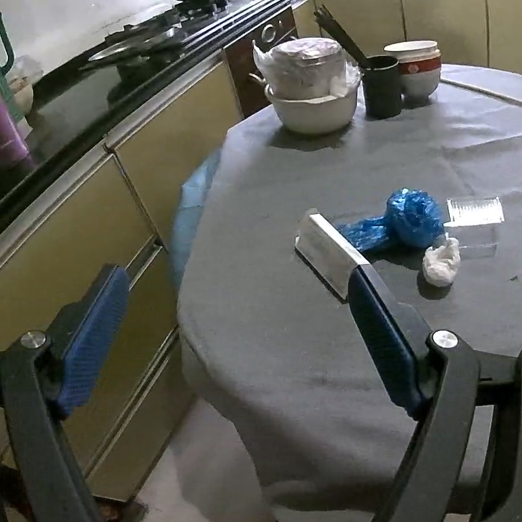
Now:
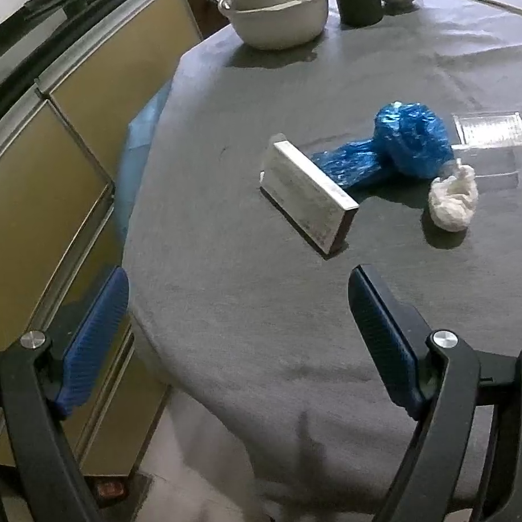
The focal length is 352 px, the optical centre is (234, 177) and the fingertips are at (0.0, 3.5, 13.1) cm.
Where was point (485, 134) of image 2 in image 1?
[470, 214]
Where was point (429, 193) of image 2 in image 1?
[423, 258]
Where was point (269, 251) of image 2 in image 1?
[300, 296]
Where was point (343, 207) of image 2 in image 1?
[359, 264]
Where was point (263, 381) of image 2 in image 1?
[291, 388]
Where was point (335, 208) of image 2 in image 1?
[353, 266]
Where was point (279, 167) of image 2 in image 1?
[312, 234]
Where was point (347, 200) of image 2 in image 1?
[363, 259]
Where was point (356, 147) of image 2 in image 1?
[371, 222]
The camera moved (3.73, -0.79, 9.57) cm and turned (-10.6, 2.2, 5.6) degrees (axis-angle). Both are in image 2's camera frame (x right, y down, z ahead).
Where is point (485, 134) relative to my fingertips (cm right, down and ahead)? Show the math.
In image 1: (470, 214)
Lens distortion: too large to triangulate
Depth ≈ 24.9 cm
Right of the camera ≈ 22.0 cm
Down from the camera ≈ -3.8 cm
Offset = (right, down, depth) - fingertips = (22.0, -3.8, 24.9) - (0.0, 3.5, 13.1) = (22.0, -7.3, 11.8) cm
Is that point where the fingertips would close? no
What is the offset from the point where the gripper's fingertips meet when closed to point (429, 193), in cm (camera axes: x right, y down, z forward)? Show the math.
In image 1: (423, 258)
Lens distortion: too large to triangulate
Depth ≈ 24.7 cm
Right of the camera ≈ 15.4 cm
Down from the camera ≈ 1.3 cm
Offset = (right, down, depth) - fingertips = (15.4, 1.3, 24.7) - (0.0, 3.5, 13.1) = (15.4, -2.2, 11.6) cm
Is that point where the fingertips would close? no
